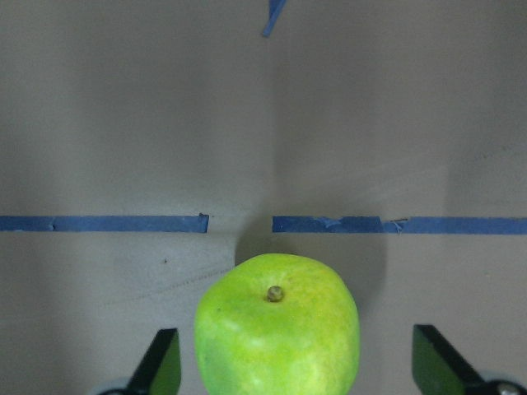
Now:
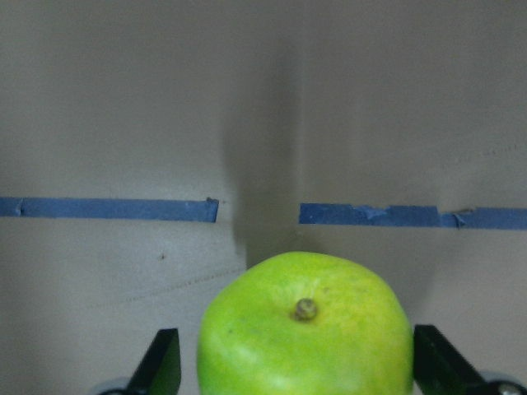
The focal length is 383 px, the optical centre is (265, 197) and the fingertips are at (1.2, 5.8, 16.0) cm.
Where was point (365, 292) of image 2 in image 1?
[318, 279]
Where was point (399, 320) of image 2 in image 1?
[342, 296]
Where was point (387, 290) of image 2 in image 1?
[335, 277]
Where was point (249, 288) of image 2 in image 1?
[233, 280]
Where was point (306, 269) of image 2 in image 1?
[276, 265]
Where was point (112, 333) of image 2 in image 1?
[125, 325]
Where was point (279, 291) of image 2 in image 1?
[255, 282]
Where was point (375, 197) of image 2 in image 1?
[331, 210]
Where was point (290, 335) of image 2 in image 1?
[262, 310]
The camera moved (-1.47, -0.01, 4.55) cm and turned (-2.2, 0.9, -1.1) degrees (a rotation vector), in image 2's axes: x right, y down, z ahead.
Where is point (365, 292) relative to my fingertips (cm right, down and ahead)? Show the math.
In image 1: (318, 279)
Lens distortion: small
Corrected for the turn = (318, 279) rotated by (2.2, -0.9, 1.1) degrees = (310, 265)
Shift in x = 310 - 365 = -55 px
Pixels from centre = 310 - 265 = 45 px
Depth = (focal length × move right - pixels from centre × move ahead) / shift = (383 × (-1.47) - 45 × 4.55) / (-55) = (-563.01 - 204.75) / (-55) = -767.76 / (-55) = 14.0 cm
Right of the camera = (x - centre x) × depth / focal length = (365 - 265) × 14.0 / 383 = 3.7 cm
Down from the camera = (y - centre y) × depth / focal length = (292 - 197) × 14.0 / 383 = 3.5 cm
From the fingertips = (right, down, depth) - fingertips = (3.7, 3.5, 14.0) - (1.2, 5.8, 16.0) = (2.5, -2.3, -2.0) cm
Is that point where the fingertips would close? no
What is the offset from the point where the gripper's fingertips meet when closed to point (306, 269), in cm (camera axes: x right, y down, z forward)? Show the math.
In image 1: (276, 265)
Lens distortion: small
Corrected for the turn = (276, 265) rotated by (2.2, -0.9, 1.1) degrees = (269, 250)
Shift in x = 269 - 306 = -37 px
Pixels from centre = 269 - 265 = 4 px
Depth = (focal length × move right - pixels from centre × move ahead) / shift = (383 × (-1.47) - 4 × 4.55) / (-37) = (-563.01 - 18.2) / (-37) = -581.21 / (-37) = 15.7 cm
Right of the camera = (x - centre x) × depth / focal length = (306 - 265) × 15.7 / 383 = 1.7 cm
Down from the camera = (y - centre y) × depth / focal length = (269 - 197) × 15.7 / 383 = 3.0 cm
From the fingertips = (right, down, depth) - fingertips = (1.7, 3.0, 15.7) - (1.2, 5.8, 16.0) = (0.5, -2.8, -0.3) cm
Is that point where the fingertips would close? no
